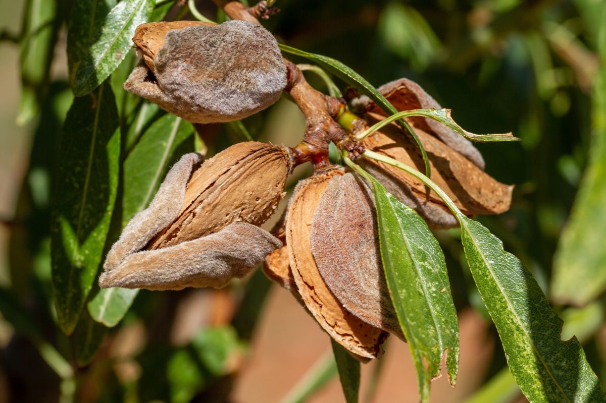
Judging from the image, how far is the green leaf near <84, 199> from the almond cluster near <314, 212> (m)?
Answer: Roughly 0.059 metres in a straight line.
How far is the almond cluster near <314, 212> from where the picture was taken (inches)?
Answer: Its depth is about 7.9 inches.
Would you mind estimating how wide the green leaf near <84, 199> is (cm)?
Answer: Roughly 1.4 centimetres.
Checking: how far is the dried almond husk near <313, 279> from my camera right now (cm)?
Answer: 20.0 centimetres.
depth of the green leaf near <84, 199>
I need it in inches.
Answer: The depth is 8.9 inches.
